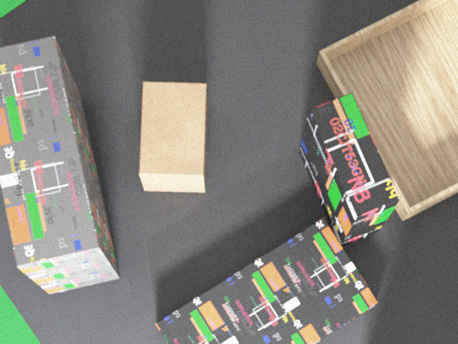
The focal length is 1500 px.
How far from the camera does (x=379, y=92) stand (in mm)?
1397

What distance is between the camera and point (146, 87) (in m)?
1.31

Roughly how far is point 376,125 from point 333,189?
0.495 feet

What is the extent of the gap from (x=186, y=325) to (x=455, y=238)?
260 mm

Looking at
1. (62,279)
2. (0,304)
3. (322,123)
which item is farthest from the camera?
(0,304)

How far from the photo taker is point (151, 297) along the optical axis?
136.6cm

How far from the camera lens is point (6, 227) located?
137.8 centimetres

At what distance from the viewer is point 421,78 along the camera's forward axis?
4.590 ft

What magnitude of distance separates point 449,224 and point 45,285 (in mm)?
372

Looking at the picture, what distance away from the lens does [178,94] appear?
131.2 centimetres

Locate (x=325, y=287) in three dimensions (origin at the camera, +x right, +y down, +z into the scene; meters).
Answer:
(0.086, 0.102, 1.333)

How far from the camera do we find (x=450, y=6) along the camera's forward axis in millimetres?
1411

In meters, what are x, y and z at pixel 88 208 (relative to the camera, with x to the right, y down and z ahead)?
(-0.109, 0.029, 1.166)

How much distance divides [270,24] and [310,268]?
0.24 metres

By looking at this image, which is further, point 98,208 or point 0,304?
point 0,304

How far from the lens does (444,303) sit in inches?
53.73

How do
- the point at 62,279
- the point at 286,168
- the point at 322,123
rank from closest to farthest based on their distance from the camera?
the point at 322,123
the point at 62,279
the point at 286,168

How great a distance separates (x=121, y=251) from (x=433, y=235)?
11.24 inches

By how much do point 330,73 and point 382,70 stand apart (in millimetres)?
64

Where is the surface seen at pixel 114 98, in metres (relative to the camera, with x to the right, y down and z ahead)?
(-0.106, -0.068, 1.399)

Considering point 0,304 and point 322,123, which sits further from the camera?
point 0,304

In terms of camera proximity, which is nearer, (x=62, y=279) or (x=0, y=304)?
(x=62, y=279)

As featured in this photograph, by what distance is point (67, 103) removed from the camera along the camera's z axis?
3.873 ft
